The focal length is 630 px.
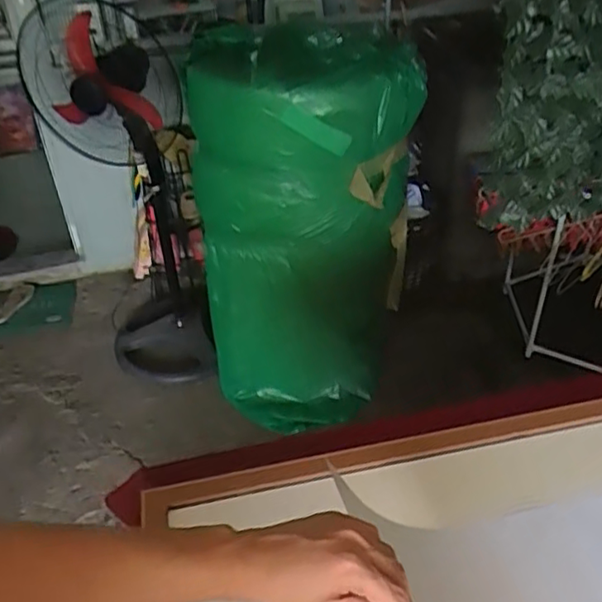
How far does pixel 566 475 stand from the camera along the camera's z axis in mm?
825

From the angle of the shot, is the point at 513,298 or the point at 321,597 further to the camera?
the point at 513,298

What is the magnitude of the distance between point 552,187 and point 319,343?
74.5 cm

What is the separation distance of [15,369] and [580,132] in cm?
195.8

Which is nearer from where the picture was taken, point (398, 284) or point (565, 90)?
point (565, 90)

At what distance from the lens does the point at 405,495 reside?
0.81 meters

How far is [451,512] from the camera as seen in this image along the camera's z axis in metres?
0.83

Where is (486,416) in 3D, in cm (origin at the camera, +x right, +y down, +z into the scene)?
(24.6, 15.3, 83.2)

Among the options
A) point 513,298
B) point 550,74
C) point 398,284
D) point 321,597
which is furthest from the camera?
point 513,298

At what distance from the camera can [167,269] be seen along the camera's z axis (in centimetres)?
249.1

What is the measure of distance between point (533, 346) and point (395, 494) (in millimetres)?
1287

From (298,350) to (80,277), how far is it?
1.19 meters

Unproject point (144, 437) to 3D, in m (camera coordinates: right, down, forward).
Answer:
(-0.473, 0.411, 1.892)

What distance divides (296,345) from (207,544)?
4.203 ft

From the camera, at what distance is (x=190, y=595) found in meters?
0.44

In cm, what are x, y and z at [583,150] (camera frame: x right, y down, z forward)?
(54.0, -28.7, 119.7)

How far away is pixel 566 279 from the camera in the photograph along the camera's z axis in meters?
1.67

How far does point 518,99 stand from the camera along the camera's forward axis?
1.12 meters

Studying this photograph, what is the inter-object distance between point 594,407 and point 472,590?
320mm

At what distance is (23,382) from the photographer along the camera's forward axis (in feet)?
6.74

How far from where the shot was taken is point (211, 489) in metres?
0.75

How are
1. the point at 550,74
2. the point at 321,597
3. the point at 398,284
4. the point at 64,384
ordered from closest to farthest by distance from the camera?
the point at 321,597
the point at 550,74
the point at 398,284
the point at 64,384
